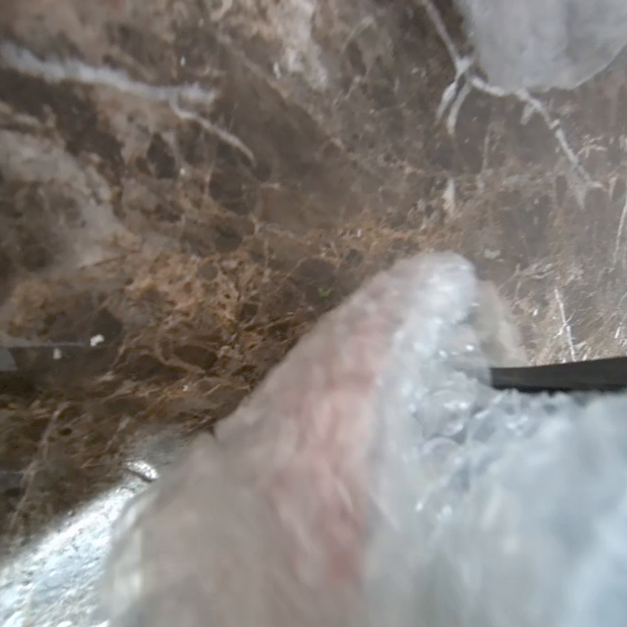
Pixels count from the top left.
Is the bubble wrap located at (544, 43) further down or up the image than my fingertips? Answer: up
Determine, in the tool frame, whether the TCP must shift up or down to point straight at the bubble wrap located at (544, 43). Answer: up
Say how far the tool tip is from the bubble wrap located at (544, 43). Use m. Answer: 0.186 meters
